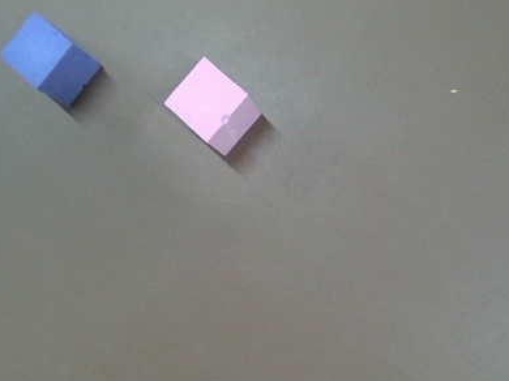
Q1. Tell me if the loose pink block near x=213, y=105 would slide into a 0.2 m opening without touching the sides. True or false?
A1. true

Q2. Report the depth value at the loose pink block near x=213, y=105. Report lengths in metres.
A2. about 0.477 m

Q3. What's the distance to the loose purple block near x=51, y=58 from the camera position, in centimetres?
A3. about 51.0 cm

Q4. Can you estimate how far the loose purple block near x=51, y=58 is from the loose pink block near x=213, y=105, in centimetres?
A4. about 18.2 cm

